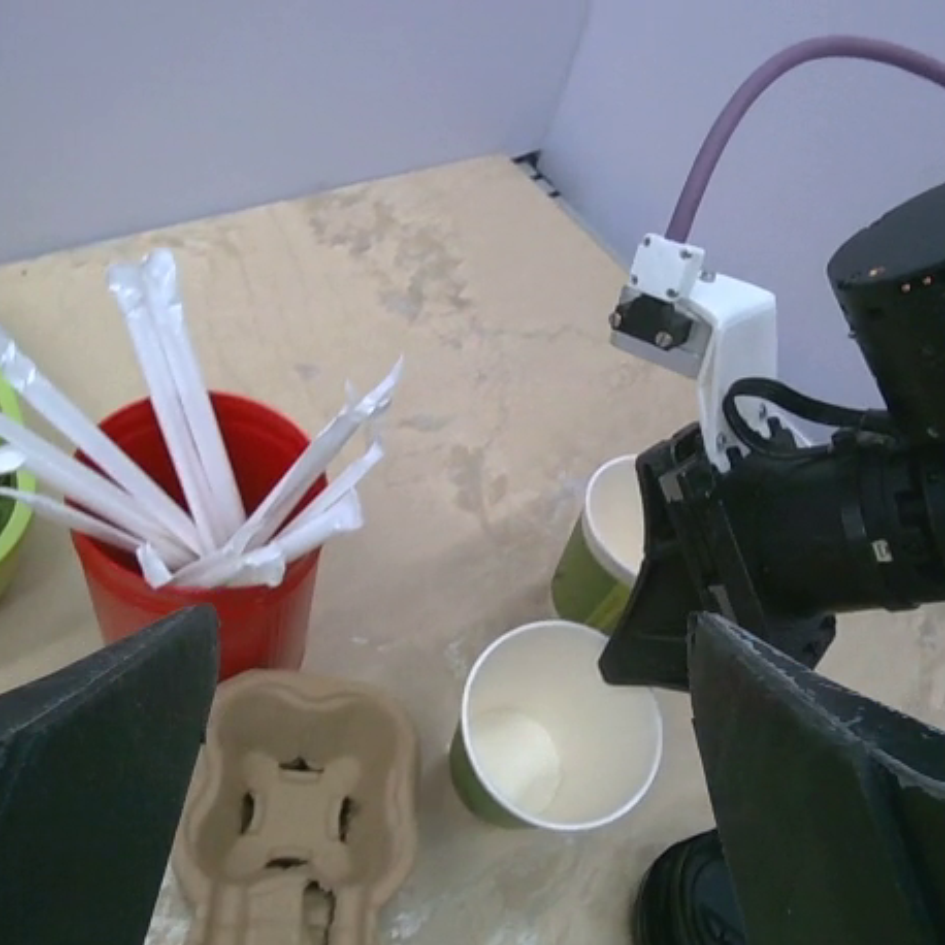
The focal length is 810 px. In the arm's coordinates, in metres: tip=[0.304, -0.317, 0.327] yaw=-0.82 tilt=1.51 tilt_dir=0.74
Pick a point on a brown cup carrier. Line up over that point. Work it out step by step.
Brown cup carrier: pixel (296, 844)
Where the gripper would land: (334, 904)
Offset right in the image ≈ -0.019 m
Offset up in the image ≈ 0.031 m
Image right, in the arm's axes = (cos(yaw), sin(yaw)) = (cos(-0.82), sin(-0.82)) = (0.682, -0.731)
Image up, in the arm's axes = (-sin(yaw), cos(yaw)) = (0.731, 0.682)
Move = offset right × image right + offset up × image up = -0.019 × (0.682, -0.731) + 0.031 × (0.731, 0.682) = (0.010, 0.035) m
Goal = tip + move = (0.304, -0.317) + (0.010, 0.035) = (0.314, -0.282) m
Distance to move = √(0.010² + 0.035²) = 0.036 m
Lined up already (within 0.02 m)? 0.036 ≥ 0.02, so no
